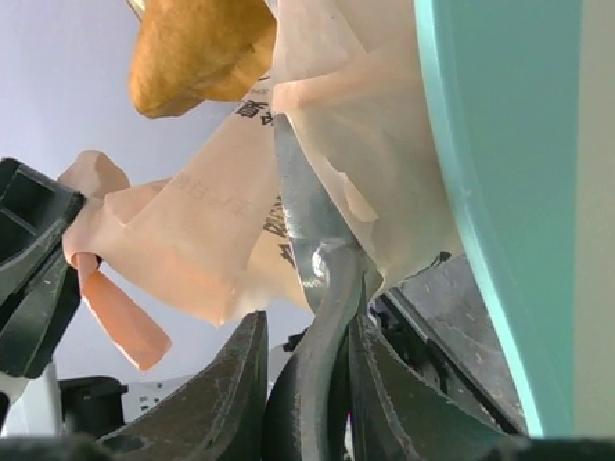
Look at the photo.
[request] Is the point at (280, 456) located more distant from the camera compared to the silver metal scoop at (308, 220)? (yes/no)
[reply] No.
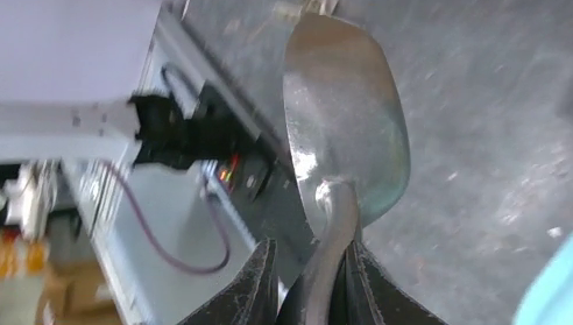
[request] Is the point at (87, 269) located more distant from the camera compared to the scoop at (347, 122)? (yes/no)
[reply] Yes.
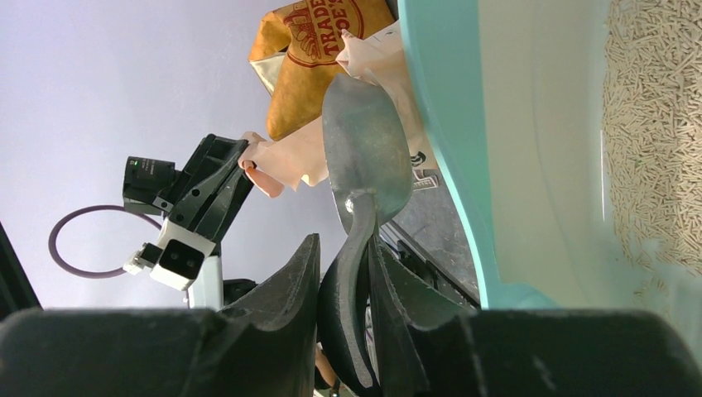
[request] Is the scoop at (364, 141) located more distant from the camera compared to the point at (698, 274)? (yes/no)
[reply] No.
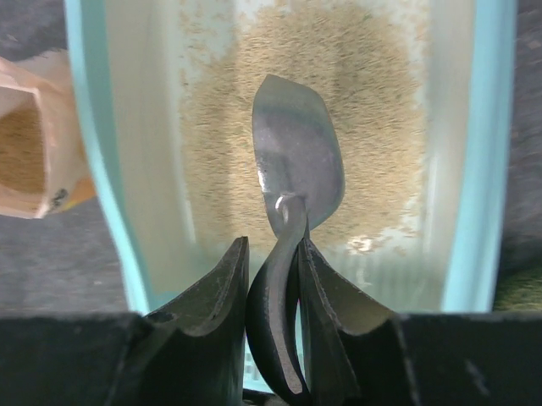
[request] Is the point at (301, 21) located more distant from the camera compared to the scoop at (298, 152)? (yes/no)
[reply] Yes.
